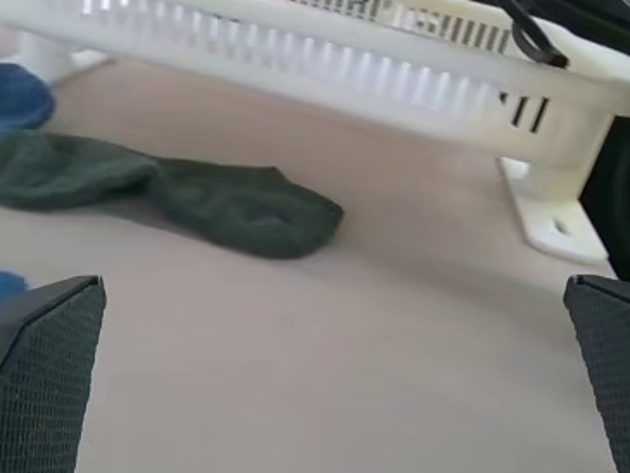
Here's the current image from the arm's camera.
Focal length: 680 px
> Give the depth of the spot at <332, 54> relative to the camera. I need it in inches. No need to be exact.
approx. 12 inches
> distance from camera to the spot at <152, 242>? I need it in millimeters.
approx. 289 millimeters
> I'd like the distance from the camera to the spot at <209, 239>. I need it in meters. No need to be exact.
approx. 0.30 meters
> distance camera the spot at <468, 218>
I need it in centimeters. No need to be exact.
approx. 39 centimeters
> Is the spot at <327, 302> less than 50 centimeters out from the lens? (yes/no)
yes
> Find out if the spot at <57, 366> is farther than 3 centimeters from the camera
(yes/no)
yes
